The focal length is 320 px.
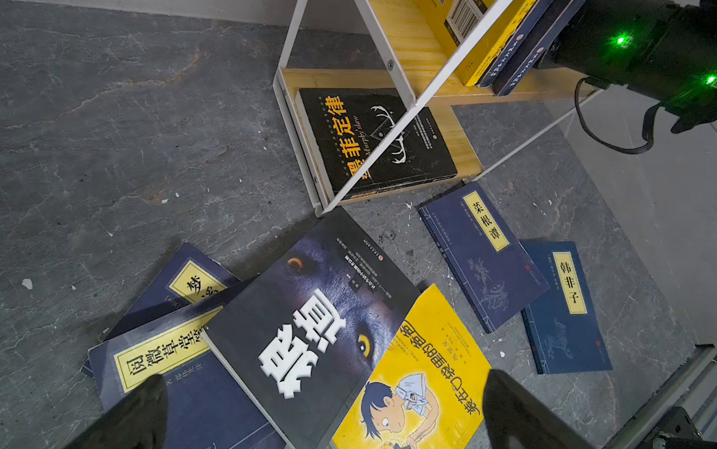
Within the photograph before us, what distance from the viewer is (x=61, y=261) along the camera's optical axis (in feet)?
0.88

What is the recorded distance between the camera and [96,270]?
0.28m

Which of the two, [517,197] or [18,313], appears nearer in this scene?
[18,313]

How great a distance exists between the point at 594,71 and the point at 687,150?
1.933ft

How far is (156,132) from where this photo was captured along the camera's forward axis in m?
0.35

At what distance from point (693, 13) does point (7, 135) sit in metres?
0.58

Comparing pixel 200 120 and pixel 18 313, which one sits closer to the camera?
pixel 18 313

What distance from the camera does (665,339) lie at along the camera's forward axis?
2.097 ft

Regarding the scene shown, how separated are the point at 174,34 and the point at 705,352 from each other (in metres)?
1.05

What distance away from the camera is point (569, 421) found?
469mm

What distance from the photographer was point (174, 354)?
26.6 centimetres

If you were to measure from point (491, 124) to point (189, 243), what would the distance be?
0.60 m

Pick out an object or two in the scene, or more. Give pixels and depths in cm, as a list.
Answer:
- yellow book (414, 400): 35.7 cm
- shelf (461, 145): 52.4 cm
- black book (415, 152): 45.7 cm
- wolf book (305, 336): 30.9 cm

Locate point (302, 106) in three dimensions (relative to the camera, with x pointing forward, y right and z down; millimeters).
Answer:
(396, -73, -141)

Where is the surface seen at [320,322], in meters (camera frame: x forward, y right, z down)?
(0.324, -0.040, 0.092)

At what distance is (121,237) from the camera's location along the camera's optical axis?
0.972 ft

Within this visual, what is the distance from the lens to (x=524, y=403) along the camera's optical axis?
0.256ft
